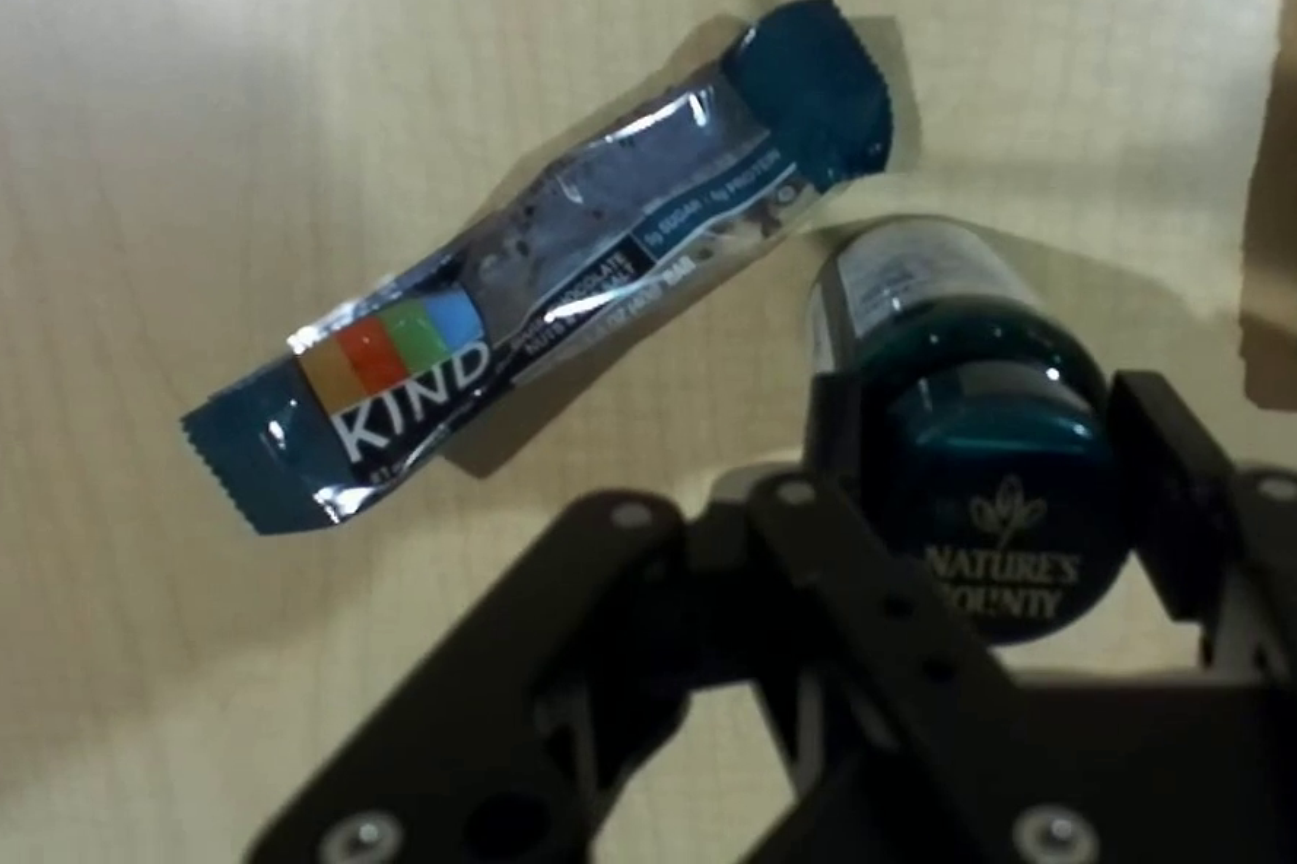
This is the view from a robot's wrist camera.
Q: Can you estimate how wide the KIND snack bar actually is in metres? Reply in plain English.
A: Best guess: 0.036 m.
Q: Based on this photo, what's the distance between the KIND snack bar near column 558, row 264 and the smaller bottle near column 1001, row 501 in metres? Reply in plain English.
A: Estimated: 0.115 m.
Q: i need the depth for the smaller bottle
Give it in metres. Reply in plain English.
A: 0.150 m.
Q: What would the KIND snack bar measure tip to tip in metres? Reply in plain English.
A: Best guess, 0.154 m.
